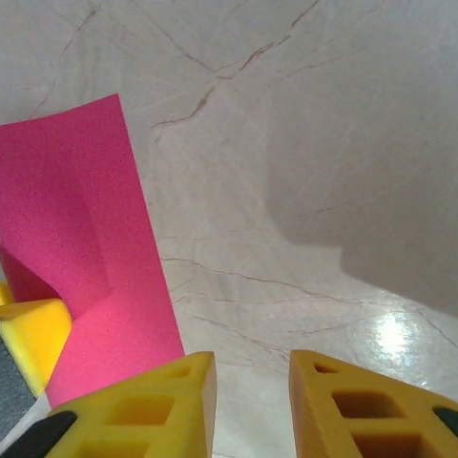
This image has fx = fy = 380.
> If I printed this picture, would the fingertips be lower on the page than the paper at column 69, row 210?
Yes.
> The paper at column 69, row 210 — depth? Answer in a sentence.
It's about 166 mm away.
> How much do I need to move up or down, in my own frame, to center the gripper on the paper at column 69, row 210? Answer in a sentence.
I'd say 7 mm up.
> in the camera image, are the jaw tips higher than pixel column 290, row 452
Yes.
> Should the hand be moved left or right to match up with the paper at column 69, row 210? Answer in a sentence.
It's left for the paper at column 69, row 210.
